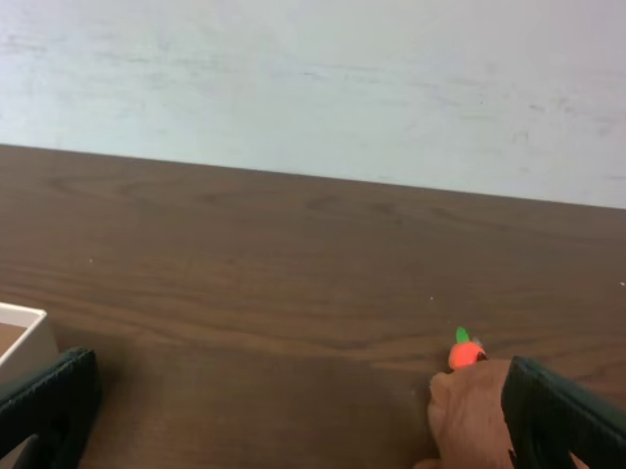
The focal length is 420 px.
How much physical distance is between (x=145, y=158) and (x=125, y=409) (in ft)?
1.41

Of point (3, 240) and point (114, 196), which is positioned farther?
point (114, 196)

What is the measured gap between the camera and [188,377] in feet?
0.97

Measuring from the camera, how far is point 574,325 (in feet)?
1.28

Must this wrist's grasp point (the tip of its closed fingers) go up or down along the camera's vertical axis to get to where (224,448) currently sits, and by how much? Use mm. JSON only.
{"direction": "down", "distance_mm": 96}

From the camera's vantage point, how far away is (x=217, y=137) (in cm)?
59.0

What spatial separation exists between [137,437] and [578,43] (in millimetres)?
617

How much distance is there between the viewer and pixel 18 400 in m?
0.07

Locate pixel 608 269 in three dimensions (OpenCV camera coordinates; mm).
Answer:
(327, 38, 479)

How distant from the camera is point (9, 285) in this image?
350 mm

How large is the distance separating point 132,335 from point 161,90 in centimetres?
36.6

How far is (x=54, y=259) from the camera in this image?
0.39 m

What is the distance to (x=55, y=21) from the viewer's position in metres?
0.52

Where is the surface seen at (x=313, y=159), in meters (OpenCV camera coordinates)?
(0.000, -0.106, 0.602)

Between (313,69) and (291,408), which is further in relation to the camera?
(313,69)

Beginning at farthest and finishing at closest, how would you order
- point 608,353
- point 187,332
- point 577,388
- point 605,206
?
point 605,206 > point 608,353 > point 187,332 > point 577,388

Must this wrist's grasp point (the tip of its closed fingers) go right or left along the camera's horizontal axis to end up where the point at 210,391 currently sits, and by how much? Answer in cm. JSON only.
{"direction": "left", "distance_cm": 6.6}

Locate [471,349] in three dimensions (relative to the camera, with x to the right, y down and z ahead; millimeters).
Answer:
(112, 82, 303)

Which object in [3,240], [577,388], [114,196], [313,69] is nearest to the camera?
[577,388]

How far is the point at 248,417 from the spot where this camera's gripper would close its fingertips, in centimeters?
20.1

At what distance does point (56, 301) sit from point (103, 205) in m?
0.17

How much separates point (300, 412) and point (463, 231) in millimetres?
328

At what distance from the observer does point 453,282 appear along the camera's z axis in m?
0.43

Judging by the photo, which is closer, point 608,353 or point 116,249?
point 608,353

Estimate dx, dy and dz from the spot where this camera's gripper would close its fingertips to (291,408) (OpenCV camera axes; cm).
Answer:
(-1.0, 8.2, 18.8)

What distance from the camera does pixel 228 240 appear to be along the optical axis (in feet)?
1.47

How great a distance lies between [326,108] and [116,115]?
0.961 ft
